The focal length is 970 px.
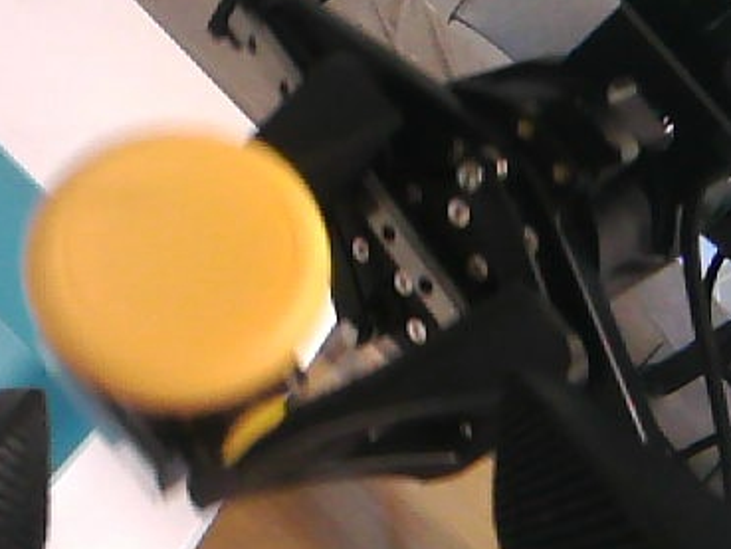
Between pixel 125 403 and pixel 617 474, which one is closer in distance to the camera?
pixel 617 474

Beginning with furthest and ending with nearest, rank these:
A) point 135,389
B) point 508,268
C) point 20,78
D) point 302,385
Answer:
point 20,78
point 508,268
point 302,385
point 135,389

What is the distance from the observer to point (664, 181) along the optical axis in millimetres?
240

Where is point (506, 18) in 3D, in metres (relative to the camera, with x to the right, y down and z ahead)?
(0.306, -0.556, 2.102)

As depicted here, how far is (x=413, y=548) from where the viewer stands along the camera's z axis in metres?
2.014

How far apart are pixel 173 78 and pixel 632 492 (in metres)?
0.944

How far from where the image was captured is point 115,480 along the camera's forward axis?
25.87 inches

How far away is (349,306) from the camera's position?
22.6cm

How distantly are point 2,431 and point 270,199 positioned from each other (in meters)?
0.080

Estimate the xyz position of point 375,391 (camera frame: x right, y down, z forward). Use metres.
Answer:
(0.002, 0.022, 0.186)

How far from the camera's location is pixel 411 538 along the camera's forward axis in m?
2.025

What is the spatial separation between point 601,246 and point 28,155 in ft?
2.096

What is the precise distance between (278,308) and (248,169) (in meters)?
0.027

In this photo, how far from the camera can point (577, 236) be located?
0.720 ft

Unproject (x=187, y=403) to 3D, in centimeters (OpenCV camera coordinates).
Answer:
(-2.9, 2.1, 16.1)

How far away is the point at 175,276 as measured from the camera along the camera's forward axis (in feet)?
0.540

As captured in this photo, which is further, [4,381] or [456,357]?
[4,381]

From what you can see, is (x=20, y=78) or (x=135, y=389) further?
(x=20, y=78)

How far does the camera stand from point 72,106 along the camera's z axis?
0.842m

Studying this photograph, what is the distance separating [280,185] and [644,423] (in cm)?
9.2

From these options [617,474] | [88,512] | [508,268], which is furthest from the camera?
[88,512]

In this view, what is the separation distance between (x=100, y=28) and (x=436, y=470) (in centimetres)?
82.6

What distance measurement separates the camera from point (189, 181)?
0.562 ft
